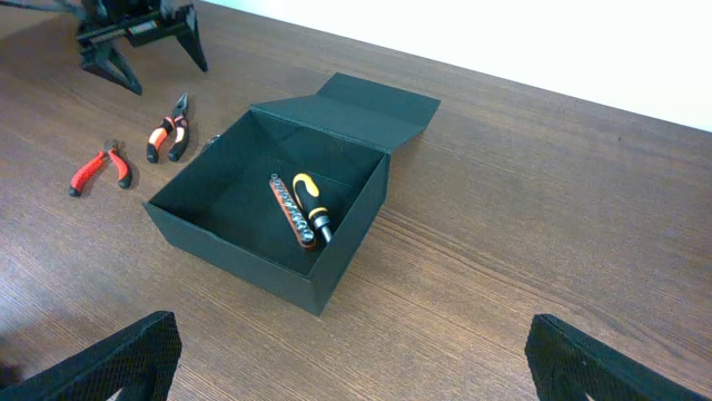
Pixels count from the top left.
The physical width of the container comes out to 20.9cm.
Between the red pliers and the container, the one that comes first in depth is the container.
